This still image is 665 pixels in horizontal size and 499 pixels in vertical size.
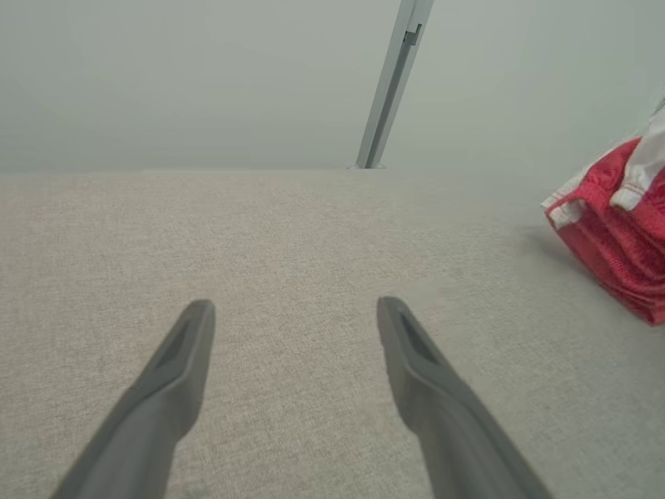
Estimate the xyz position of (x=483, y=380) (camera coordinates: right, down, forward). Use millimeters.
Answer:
(85, 74, 231)

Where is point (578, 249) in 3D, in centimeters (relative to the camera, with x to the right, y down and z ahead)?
(22.5, 0.1, 38.7)

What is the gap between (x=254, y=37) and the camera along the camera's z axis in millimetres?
639

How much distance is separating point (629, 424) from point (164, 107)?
66.8 cm

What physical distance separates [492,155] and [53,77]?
36.56 inches

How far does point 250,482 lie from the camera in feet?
0.502

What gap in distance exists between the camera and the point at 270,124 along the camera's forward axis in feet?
2.394

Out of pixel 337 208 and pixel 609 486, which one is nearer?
pixel 609 486

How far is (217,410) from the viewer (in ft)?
0.570

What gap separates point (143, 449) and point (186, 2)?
0.656 metres

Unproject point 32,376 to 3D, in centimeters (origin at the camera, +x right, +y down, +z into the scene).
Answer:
(-13.1, 5.5, 16.4)

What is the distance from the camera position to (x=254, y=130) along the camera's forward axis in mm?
721

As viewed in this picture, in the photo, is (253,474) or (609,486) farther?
(609,486)

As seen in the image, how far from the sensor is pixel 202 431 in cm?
16.4

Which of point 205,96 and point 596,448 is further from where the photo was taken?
point 205,96

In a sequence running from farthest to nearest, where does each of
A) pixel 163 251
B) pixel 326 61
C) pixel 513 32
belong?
pixel 513 32 → pixel 326 61 → pixel 163 251

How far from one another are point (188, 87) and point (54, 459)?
60.3cm

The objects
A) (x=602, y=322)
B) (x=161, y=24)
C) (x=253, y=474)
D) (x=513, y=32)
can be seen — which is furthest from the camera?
(x=513, y=32)

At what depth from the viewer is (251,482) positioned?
0.503ft

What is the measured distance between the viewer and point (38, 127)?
56.1cm

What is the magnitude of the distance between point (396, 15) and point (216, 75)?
0.330 meters

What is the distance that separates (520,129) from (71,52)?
3.133ft

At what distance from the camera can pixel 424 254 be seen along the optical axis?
32.9cm
